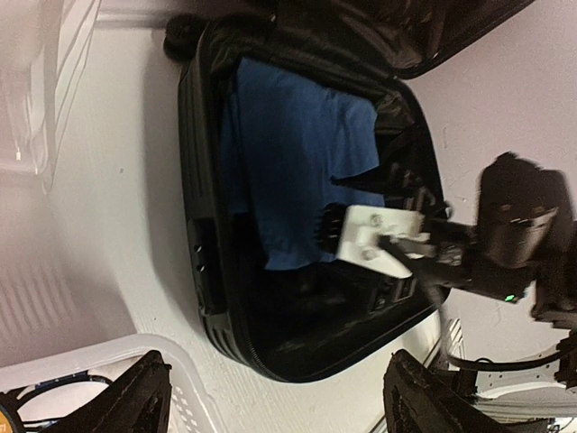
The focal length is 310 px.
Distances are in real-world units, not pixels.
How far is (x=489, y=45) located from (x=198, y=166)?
603 millimetres

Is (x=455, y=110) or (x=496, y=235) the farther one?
(x=455, y=110)

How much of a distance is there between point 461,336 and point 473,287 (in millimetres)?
628

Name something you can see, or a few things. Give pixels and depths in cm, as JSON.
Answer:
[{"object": "luggage", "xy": [203, 225], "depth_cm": 23.9}, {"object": "blue cloth", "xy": [288, 153], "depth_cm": 34.1}]

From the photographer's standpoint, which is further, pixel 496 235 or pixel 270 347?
pixel 270 347

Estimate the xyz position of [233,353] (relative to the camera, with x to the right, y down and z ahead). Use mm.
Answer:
(-42, 122, 246)

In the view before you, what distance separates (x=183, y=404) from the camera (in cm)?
18.9

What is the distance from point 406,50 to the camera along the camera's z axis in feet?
1.536

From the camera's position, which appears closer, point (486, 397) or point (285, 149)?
point (285, 149)

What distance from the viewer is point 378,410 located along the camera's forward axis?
1.496 ft

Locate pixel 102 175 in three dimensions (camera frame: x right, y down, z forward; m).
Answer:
(-0.178, -0.036, 0.270)

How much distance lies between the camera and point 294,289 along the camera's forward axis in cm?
34.5

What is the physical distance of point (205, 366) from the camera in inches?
11.65

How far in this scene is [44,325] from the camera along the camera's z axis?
0.207m

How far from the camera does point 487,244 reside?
0.174 meters

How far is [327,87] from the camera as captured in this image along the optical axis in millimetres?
410

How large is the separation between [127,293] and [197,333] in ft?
0.281

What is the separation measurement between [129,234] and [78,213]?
0.182ft
